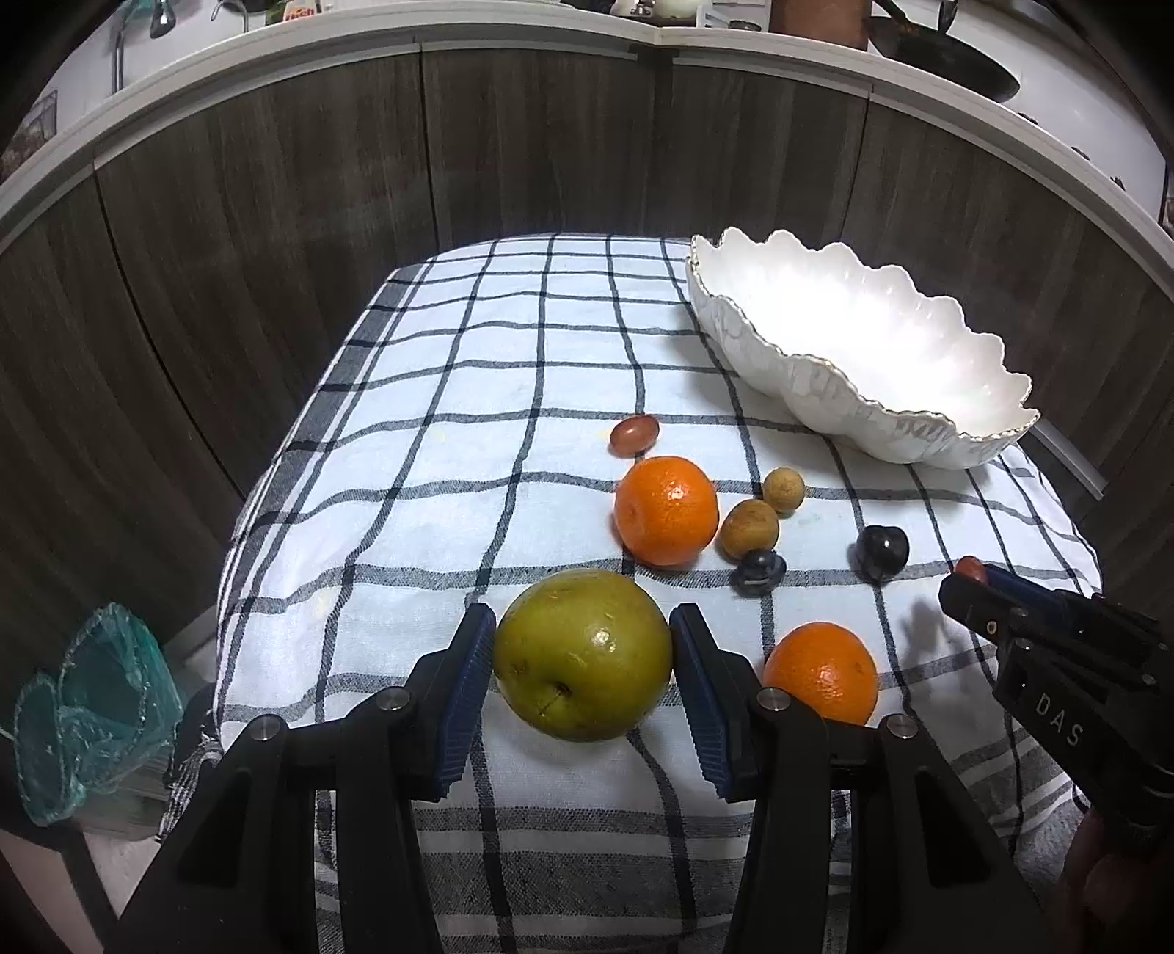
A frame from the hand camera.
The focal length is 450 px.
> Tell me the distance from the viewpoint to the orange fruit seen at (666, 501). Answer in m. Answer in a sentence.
In camera coordinates, the orange fruit seen at (666, 501) has a depth of 0.165 m.
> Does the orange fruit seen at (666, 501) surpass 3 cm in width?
yes
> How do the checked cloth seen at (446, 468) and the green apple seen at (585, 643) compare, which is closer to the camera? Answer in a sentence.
Between the checked cloth seen at (446, 468) and the green apple seen at (585, 643), the one that comes first in depth is the green apple.
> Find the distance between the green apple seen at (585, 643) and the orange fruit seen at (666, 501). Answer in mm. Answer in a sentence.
The estimated distance from the orange fruit seen at (666, 501) to the green apple seen at (585, 643) is 81 mm.
